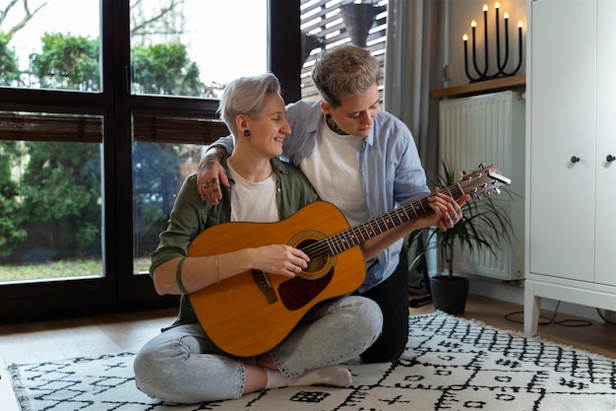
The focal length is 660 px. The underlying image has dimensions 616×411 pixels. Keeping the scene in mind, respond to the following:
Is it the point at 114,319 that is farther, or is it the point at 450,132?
the point at 450,132

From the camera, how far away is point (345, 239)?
1.77 m

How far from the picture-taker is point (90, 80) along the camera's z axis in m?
3.08

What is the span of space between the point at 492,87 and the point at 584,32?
860 millimetres

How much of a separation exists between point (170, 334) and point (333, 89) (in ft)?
2.58

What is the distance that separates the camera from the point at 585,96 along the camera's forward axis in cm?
243

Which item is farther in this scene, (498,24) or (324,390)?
(498,24)

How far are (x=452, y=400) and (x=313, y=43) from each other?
2.36 metres

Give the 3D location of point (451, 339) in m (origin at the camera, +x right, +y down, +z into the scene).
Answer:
(0.53, 0.50, 2.47)

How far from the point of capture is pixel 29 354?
2.35 m

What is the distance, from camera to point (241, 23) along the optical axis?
3436 mm

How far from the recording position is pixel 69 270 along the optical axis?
3.09 metres

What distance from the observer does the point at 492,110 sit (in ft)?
10.6

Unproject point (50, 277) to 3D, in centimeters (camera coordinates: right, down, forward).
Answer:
(-118, 33, 304)

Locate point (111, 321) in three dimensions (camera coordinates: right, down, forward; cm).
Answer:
(-86, 51, 291)

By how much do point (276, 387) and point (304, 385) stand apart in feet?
0.27

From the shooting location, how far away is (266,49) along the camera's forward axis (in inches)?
138

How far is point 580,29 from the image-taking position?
2.44 meters

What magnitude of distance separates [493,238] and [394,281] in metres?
1.30

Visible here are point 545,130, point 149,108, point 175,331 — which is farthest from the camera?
point 149,108

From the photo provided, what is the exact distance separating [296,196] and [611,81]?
125 centimetres

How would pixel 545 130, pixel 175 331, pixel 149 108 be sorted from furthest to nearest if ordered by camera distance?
pixel 149 108
pixel 545 130
pixel 175 331
